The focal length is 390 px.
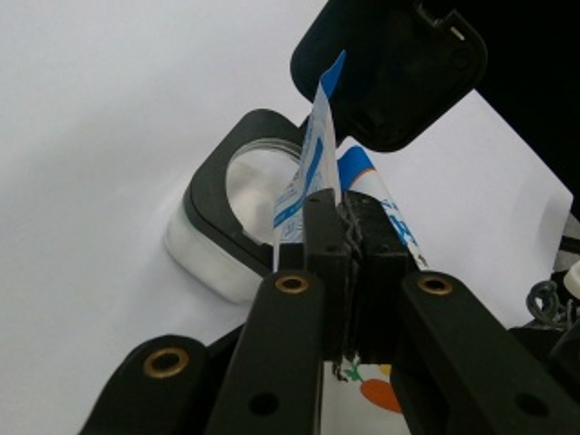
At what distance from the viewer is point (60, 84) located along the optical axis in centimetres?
24.4

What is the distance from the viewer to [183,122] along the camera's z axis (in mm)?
272

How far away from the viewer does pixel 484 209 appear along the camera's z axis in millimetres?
380

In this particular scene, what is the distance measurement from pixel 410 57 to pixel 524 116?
0.555 meters

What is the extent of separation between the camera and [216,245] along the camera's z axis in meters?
0.186

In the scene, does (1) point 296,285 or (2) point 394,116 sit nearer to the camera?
(1) point 296,285

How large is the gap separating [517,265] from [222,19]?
13.70 inches

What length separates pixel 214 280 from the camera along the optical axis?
0.745 ft

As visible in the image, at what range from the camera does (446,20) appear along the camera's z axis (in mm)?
161

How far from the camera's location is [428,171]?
0.361 meters

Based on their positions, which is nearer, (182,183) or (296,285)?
(296,285)

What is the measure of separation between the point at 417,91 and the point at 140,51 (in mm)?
198

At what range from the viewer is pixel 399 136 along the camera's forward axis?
0.201 meters

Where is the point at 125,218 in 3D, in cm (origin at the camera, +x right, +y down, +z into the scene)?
(-9.7, 0.1, 23.4)

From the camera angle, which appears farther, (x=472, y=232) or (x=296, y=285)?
(x=472, y=232)

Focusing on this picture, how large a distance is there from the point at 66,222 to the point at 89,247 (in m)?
0.019

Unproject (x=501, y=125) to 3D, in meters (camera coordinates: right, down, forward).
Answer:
(0.242, -0.105, 0.443)

